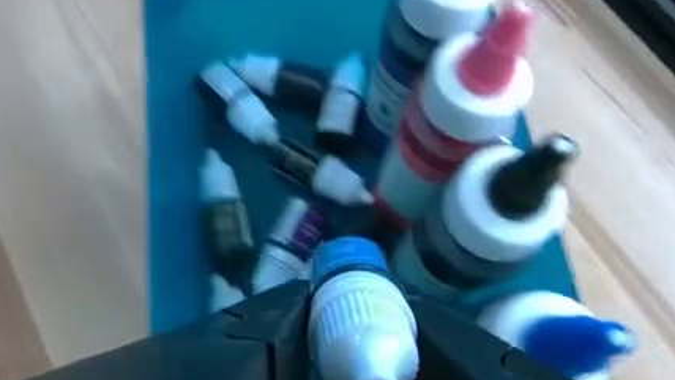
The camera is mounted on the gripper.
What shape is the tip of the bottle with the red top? It is a tapered, cone-like shape.
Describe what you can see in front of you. A teal surface or container on light wood holds a jumble of small bottles with pale caps, many lying on their sides. Larger bottles with white collars and colored pointed tips stand along the right. At the bottom, my dark gripper is by a bottle with a ribbed white cap, and the image is rather blurry.
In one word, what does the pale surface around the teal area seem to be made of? Wood
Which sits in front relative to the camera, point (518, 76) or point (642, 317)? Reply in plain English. point (518, 76)
